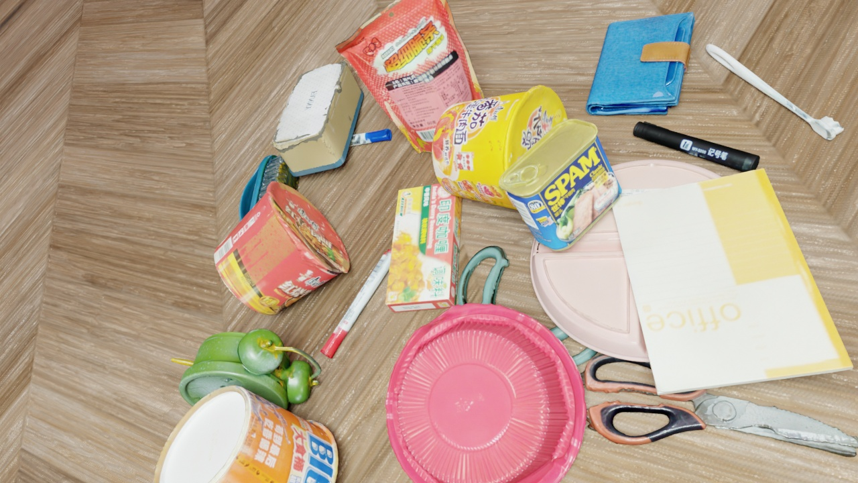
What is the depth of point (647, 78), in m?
0.700
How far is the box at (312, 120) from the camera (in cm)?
85.4
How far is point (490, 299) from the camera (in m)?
0.628
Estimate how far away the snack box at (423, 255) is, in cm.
71.9
